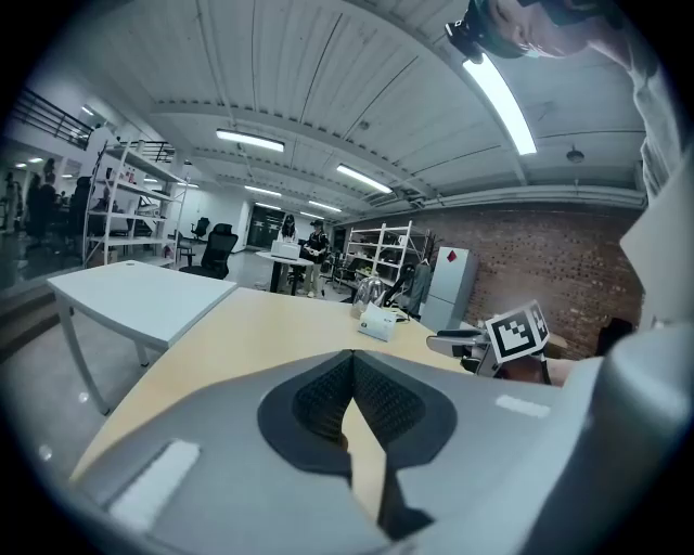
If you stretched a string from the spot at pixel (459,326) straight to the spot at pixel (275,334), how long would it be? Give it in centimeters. Approximately 301.0 cm.
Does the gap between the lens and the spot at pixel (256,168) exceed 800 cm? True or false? False.
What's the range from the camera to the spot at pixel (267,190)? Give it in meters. It's 4.405 m away.
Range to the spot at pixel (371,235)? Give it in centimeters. Around 487.8 cm.
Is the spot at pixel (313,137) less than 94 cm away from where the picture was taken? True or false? False.
